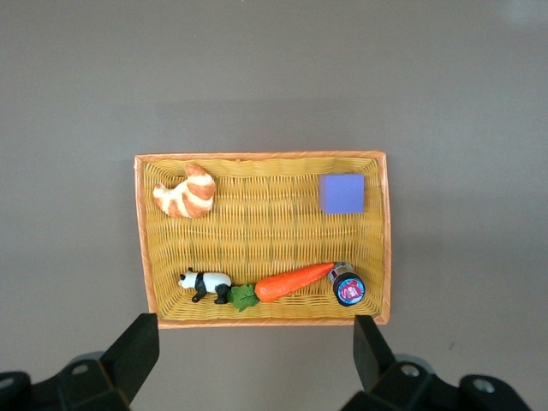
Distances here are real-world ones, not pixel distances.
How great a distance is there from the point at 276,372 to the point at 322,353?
3.68 inches

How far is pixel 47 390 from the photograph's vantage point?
0.101m

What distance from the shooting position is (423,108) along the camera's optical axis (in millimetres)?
575

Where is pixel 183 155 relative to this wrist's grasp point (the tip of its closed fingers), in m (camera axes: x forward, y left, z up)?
(0.350, 0.134, 0.146)

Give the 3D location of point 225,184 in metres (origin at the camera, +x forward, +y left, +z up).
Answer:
(0.580, 0.089, 0.043)

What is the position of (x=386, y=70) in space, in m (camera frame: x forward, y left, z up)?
(0.567, -0.189, 0.238)

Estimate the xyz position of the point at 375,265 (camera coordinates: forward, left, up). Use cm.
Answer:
(55.6, -16.5, -9.5)

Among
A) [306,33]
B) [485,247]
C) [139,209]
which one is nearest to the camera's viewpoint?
[139,209]

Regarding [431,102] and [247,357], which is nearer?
[431,102]

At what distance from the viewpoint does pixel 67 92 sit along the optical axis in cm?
56.4

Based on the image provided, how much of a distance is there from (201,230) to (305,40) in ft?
1.221

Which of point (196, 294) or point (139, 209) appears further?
point (196, 294)

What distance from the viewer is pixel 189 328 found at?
61.1 cm

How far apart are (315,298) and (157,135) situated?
1.301ft

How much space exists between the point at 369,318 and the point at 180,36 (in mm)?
572

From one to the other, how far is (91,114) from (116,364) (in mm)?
569

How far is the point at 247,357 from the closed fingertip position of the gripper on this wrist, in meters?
0.504

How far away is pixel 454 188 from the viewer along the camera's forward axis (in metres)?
0.590

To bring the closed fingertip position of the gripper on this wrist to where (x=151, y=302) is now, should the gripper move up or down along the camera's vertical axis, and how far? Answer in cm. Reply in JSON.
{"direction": "down", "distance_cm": 9.0}

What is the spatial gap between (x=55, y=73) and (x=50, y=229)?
270 mm

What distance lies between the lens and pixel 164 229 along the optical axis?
0.570 metres

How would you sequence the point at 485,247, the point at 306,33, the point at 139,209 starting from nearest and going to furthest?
the point at 139,209, the point at 306,33, the point at 485,247

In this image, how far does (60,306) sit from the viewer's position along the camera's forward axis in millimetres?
603

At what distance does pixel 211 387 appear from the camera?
0.623 metres

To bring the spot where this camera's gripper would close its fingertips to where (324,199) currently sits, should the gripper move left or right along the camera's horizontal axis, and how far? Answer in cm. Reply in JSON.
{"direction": "right", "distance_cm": 8.6}

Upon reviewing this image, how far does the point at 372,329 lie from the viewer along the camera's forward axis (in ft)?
0.437

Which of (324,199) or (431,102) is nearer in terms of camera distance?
(324,199)
